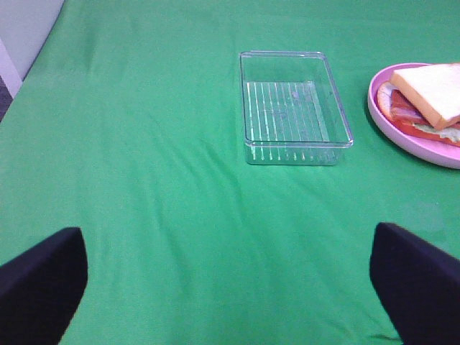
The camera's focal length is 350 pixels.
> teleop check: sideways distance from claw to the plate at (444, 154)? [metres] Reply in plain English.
The side offset from the fingertips to the plate works out to 0.280 m right.
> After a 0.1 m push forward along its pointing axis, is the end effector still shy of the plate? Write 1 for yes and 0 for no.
1
